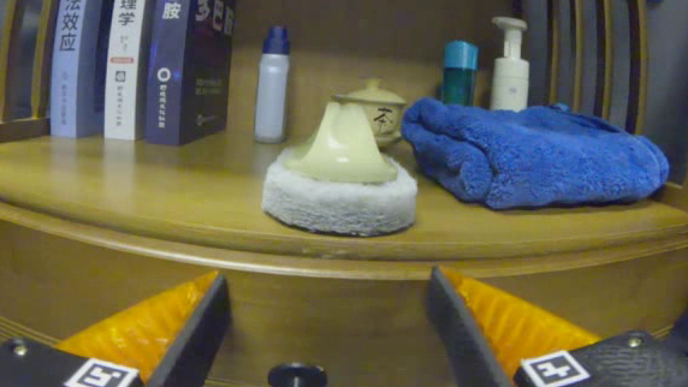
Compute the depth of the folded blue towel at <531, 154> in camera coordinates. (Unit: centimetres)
20.5 centimetres from the camera.
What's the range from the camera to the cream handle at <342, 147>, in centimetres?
Estimated at 18.0 centimetres.
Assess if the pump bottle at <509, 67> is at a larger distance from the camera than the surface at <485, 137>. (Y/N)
Y
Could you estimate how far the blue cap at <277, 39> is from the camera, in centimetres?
38.1 centimetres or so.
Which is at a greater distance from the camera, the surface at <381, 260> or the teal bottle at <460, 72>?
The teal bottle at <460, 72> lies farther out.
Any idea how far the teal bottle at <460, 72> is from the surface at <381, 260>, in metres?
It's about 0.319 metres.
